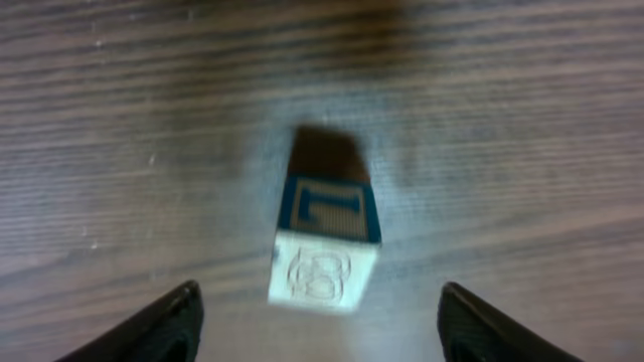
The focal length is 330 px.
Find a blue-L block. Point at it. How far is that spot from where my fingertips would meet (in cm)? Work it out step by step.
Where the fingertips would meet: pixel (318, 299), depth ≈ 9.5 cm
Blue-L block: pixel (327, 205), depth ≈ 9.7 cm
Ahead = object depth - fingertip depth = 9.7 - 9.5 = 0.2 cm
Right of the fingertips ≈ 0.3 cm
Down from the fingertips ≈ -2.7 cm
Total distance = sqrt(ahead^2 + right^2 + down^2) = sqrt(0.2^2 + 0.3^2 + (-2.7)^2) = 2.7 cm
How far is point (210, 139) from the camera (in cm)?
10.3
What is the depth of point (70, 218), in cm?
12.4
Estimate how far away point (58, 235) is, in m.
0.130
